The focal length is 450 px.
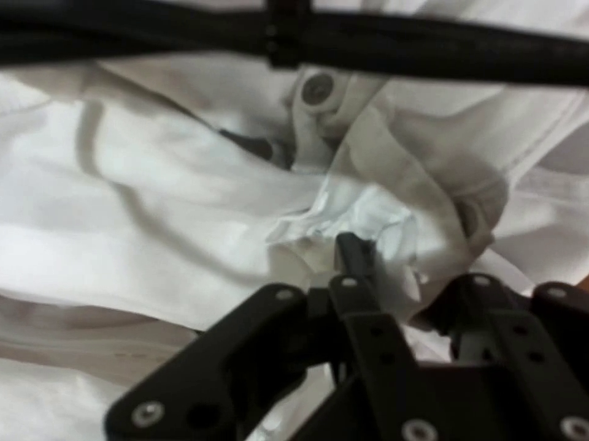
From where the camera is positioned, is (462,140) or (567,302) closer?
(567,302)

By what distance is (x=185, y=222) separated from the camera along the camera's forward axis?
0.17 metres

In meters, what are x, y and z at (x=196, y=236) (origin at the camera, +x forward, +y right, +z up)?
(0.173, -0.037, -0.006)

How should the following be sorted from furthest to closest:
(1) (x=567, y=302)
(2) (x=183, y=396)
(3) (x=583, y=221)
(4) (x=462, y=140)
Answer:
(3) (x=583, y=221) > (4) (x=462, y=140) > (1) (x=567, y=302) > (2) (x=183, y=396)

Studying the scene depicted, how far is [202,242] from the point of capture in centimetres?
17.4

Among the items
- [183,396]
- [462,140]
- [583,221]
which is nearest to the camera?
[183,396]

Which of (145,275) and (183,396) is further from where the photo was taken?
(145,275)

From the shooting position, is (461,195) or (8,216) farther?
(8,216)

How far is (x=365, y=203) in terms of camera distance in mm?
146

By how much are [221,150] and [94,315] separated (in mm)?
107

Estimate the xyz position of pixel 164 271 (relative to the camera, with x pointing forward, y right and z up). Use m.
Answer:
(0.177, -0.050, -0.020)

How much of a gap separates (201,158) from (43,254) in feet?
0.26

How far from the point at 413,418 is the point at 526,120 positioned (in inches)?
4.09

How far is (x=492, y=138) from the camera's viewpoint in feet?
0.45

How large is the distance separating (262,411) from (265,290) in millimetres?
30

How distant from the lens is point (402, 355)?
0.294 ft

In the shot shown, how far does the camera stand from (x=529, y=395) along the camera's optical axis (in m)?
0.08

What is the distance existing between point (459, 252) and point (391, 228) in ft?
0.07

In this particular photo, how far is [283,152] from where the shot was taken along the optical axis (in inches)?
6.37

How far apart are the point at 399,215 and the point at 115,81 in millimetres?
101

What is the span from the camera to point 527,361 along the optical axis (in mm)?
87

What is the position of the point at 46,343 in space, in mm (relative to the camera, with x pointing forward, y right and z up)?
(201, -108, -54)

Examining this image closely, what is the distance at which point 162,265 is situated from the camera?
0.580 ft
